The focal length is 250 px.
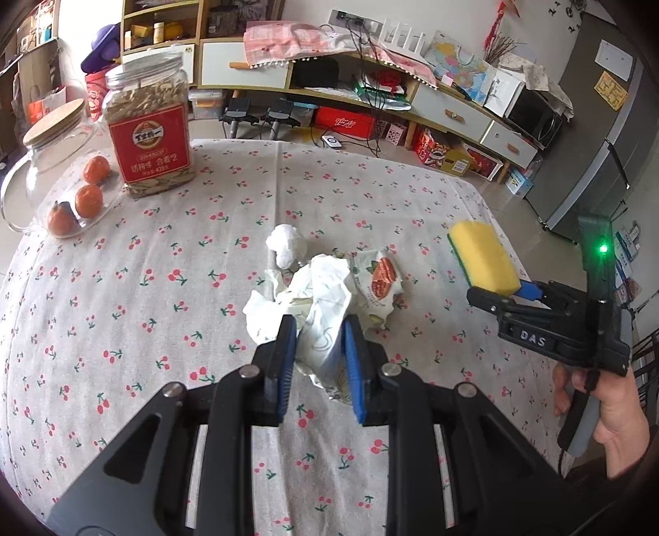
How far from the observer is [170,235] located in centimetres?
21.1

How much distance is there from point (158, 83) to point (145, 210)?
5.22 inches

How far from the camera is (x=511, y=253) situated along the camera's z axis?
0.33 m

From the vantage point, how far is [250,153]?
0.30 m

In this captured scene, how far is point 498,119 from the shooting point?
924 millimetres

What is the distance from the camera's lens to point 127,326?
153 mm

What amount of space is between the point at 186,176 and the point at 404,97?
1065 mm

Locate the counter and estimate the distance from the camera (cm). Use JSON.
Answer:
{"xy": [124, 330], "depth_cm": 15.0}

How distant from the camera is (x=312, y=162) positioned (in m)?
0.32

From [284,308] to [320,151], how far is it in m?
0.28

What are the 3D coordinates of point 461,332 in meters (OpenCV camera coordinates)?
(0.145, 0.074, 0.221)

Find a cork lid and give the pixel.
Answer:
(54, 124)

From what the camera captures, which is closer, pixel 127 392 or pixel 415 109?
pixel 127 392

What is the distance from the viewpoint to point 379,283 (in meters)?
0.23

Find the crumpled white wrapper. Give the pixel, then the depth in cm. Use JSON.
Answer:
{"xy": [317, 305], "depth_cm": 11.9}

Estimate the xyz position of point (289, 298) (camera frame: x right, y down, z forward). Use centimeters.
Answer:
(-1.6, 2.1, 13.3)

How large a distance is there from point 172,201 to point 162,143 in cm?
6.4

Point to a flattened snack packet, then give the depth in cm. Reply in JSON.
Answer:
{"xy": [377, 280], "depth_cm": 23.2}

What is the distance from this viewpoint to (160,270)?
0.19 meters

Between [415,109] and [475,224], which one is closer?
[475,224]

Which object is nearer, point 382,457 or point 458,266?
point 382,457
